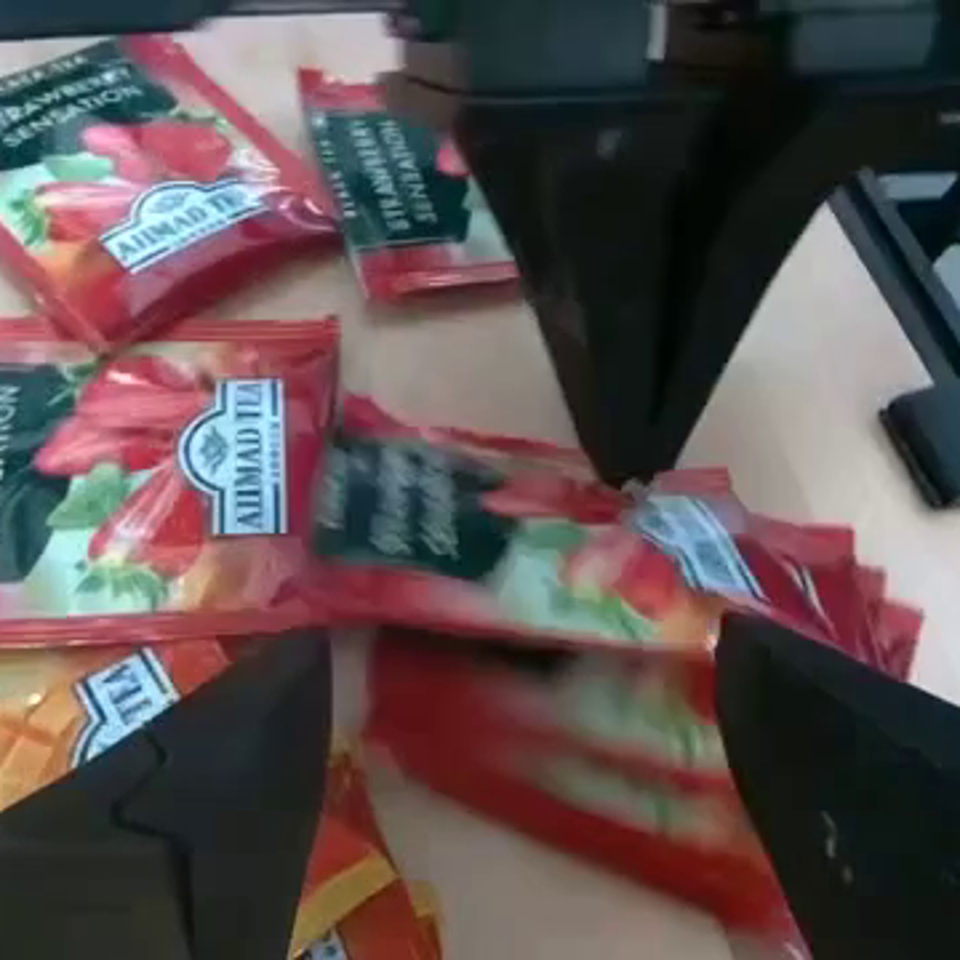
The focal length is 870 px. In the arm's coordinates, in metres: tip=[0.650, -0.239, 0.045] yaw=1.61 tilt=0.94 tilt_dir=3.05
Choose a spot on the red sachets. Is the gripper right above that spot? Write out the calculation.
Red sachets: pixel (590, 545)
Going straight down, the gripper lands at: (472, 708)
Error right in the image ~ 0.015 m
Error up in the image ~ 0.020 m
Image right, in the arm's axes = (cos(yaw), sin(yaw)) = (cos(1.61), sin(1.61)) = (-0.039, 0.999)
Image up, in the arm's axes = (-sin(yaw), cos(yaw)) = (-0.999, -0.039)
Move = error right * image right + error up * image up = 0.015 * (-0.039, 0.999) + 0.020 * (-0.999, -0.039) = (-0.021, 0.014) m
Goal = tip + move = (0.650, -0.239) + (-0.021, 0.014) = (0.629, -0.225) m
Distance to move = sqrt((-0.021)**2 + 0.014**2) = 0.025 m
Lined up (within 0.02 m)? 0.025 >= 0.02, so no
